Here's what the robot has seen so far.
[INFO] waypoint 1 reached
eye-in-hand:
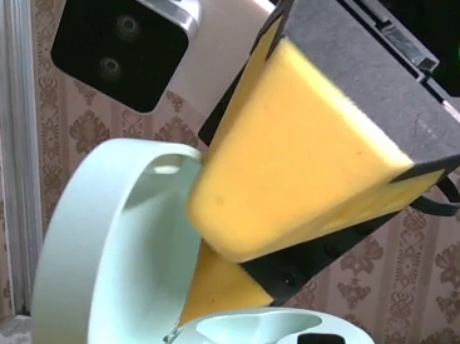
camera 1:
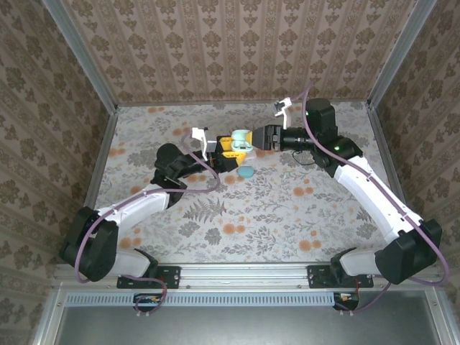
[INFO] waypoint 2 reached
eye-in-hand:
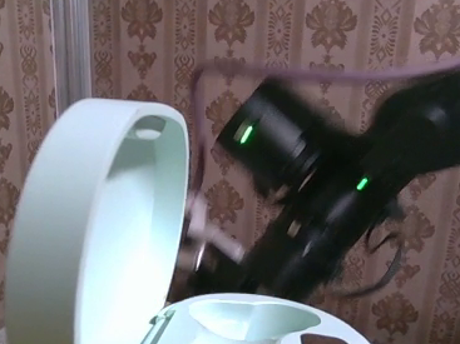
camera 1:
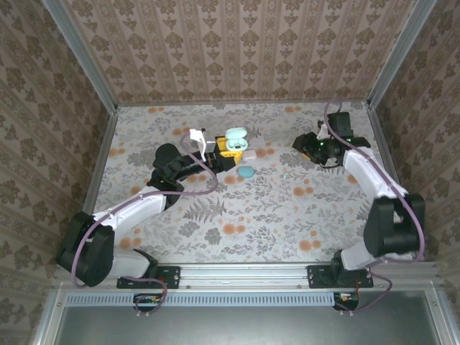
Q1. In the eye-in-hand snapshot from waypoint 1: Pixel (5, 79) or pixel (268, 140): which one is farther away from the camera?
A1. pixel (5, 79)

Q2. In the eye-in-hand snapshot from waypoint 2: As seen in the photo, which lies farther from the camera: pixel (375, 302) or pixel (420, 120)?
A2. Farther: pixel (375, 302)

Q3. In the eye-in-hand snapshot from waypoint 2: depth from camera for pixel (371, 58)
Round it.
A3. Roughly 0.66 m.

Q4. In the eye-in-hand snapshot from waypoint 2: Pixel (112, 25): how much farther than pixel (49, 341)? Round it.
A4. It's 0.71 m deeper.

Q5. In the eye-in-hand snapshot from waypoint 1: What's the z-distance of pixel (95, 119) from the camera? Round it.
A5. Roughly 0.76 m.

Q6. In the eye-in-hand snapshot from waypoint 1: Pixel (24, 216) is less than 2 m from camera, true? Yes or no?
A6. yes

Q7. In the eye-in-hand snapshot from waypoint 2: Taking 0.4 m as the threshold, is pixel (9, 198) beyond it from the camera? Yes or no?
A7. yes

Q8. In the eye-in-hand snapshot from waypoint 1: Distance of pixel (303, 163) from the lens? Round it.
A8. About 0.09 m from the camera.

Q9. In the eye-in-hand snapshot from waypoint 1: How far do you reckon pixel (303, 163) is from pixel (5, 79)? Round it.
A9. Roughly 0.77 m in a straight line.

